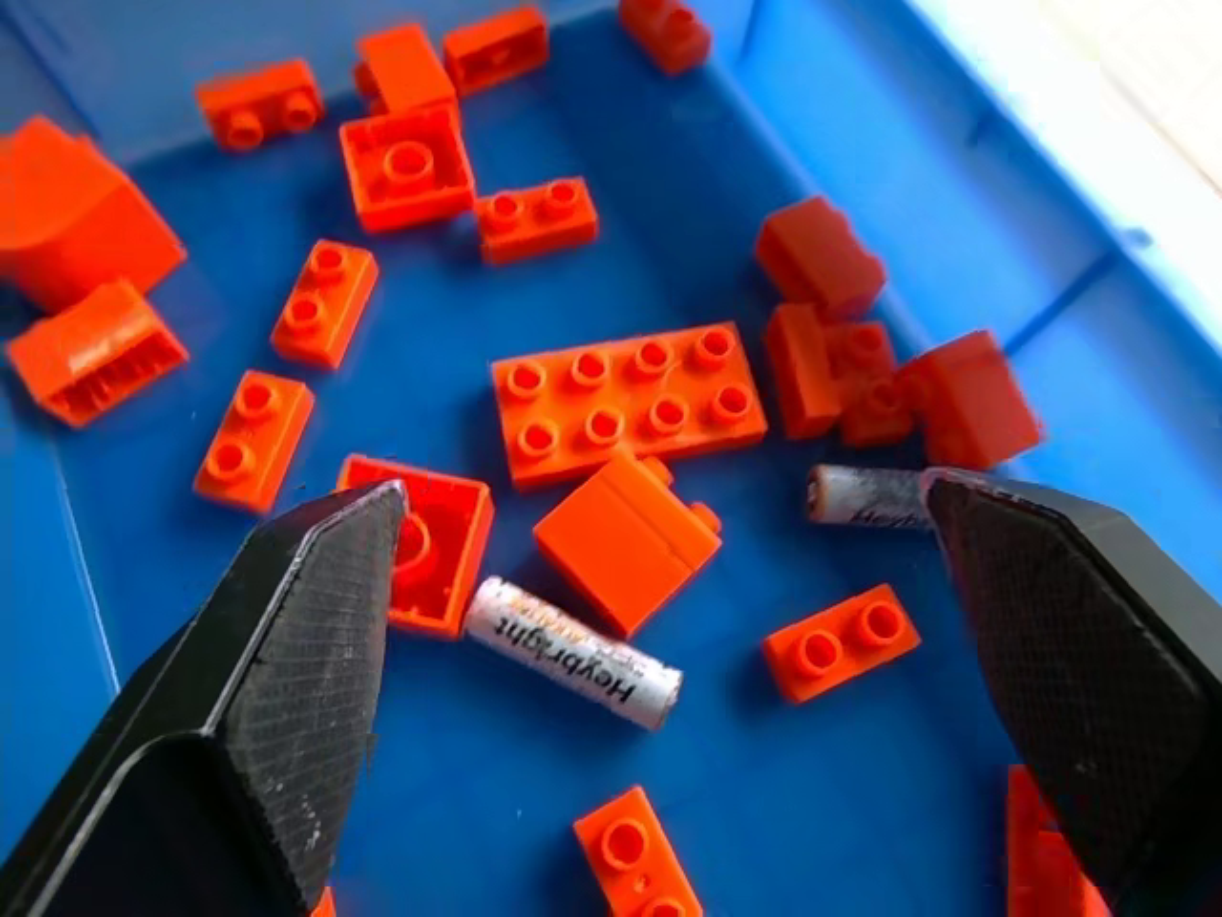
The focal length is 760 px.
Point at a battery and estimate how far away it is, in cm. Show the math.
Pixel: (510, 619)
Edge pixels: (472, 601), (673, 705)
Size in pixels = sqrt((673 - 472)^2 + (705 - 601)^2) = 226 px
True size: about 4.5 cm
Distance = focal length * true size / size in pixels = 760 * 4.5 / 226 = 15.1 cm
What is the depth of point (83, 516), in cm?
16.6
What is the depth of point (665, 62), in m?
0.219
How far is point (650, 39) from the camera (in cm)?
22.0
